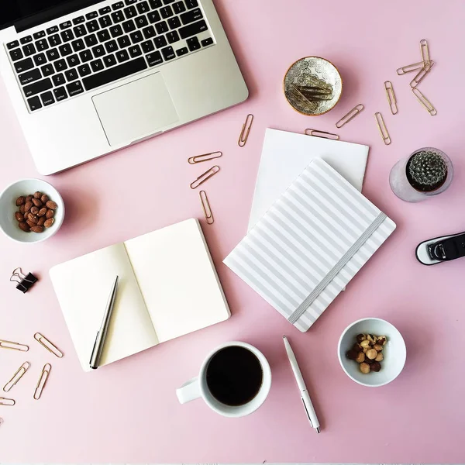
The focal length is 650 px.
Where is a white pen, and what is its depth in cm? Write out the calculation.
Location: (301, 387)
Opposite edges: (284, 335), (318, 432)
Size in the image = sqrt((318 - 284)**2 + (432 - 335)**2) = 103 px
True size ~ 13.9 cm
Depth = focal length * true size / size in the image = 650 * 13.9 / 103 = 87.7 cm
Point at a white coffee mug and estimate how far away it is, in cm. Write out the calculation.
Location: (211, 401)
Opposite edges: (177, 395), (270, 377)
Size in the image = sqrt((270 - 177)**2 + (395 - 377)**2) = 95 px
True size ~ 12.4 cm
Depth = focal length * true size / size in the image = 650 * 12.4 / 95 = 84.8 cm
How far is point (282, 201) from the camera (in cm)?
92.4
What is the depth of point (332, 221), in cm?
92.5
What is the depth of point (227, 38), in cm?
93.8
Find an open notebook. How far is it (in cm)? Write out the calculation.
Location: (143, 292)
Opposite edges: (63, 314), (215, 270)
Size in the image = sqrt((215 - 63)**2 + (314 - 270)**2) = 158 px
True size ~ 22.4 cm
Depth = focal length * true size / size in the image = 650 * 22.4 / 158 = 92.2 cm
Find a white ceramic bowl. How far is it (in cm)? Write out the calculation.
Location: (388, 352)
Opposite edges: (352, 323), (394, 379)
Size in the image = sqrt((394 - 352)**2 + (379 - 323)**2) = 70 px
True size ~ 9.6 cm
Depth = focal length * true size / size in the image = 650 * 9.6 / 70 = 89.1 cm
